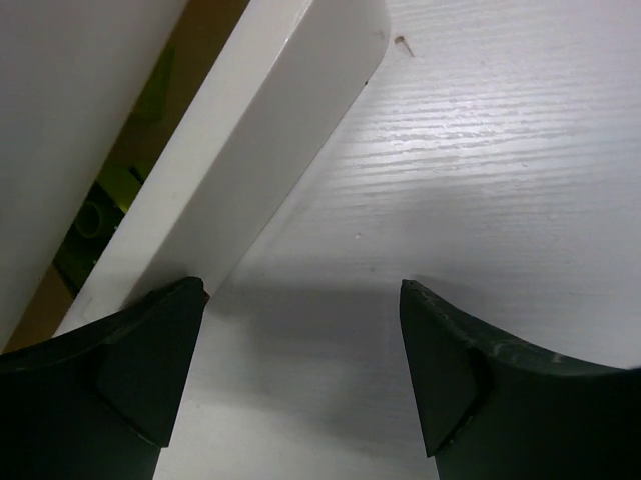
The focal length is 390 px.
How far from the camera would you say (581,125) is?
0.461 feet

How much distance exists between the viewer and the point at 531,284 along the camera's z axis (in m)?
0.152

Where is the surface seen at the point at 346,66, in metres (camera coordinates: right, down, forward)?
(0.011, -0.060, 0.132)

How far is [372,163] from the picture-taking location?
0.535ft

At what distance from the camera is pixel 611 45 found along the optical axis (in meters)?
0.135

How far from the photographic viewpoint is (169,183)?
4.31 inches

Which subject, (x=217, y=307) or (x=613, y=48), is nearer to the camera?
(x=613, y=48)

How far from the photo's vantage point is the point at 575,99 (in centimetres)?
14.0

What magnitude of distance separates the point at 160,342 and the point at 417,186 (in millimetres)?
111

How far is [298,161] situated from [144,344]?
0.089 meters

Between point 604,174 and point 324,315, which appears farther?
point 324,315

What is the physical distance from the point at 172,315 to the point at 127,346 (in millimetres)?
29

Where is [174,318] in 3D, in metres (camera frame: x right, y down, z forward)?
(-0.043, 0.023, 0.122)

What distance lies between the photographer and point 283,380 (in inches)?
7.40

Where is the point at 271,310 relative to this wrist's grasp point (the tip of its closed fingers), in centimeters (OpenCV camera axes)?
(-1.4, 1.5, 3.5)

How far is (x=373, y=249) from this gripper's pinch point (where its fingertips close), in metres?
0.039

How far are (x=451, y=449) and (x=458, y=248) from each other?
0.275 feet

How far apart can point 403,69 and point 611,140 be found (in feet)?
0.261

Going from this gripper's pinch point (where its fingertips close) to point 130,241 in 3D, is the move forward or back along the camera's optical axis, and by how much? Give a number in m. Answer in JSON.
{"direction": "back", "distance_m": 0.036}

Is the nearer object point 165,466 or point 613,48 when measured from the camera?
point 613,48

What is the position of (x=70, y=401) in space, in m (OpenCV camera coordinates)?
(-0.044, 0.029, 0.071)

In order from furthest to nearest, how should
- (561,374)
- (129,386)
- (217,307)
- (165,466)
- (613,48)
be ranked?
(165,466)
(217,307)
(613,48)
(129,386)
(561,374)

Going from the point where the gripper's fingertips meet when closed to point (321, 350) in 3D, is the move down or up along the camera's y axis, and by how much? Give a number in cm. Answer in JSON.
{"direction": "down", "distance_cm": 3.2}

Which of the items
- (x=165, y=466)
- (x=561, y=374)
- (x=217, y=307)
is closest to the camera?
(x=561, y=374)

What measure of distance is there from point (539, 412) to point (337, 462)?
6.03 inches

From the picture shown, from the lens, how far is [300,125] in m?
0.134

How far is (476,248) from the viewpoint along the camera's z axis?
0.156 meters
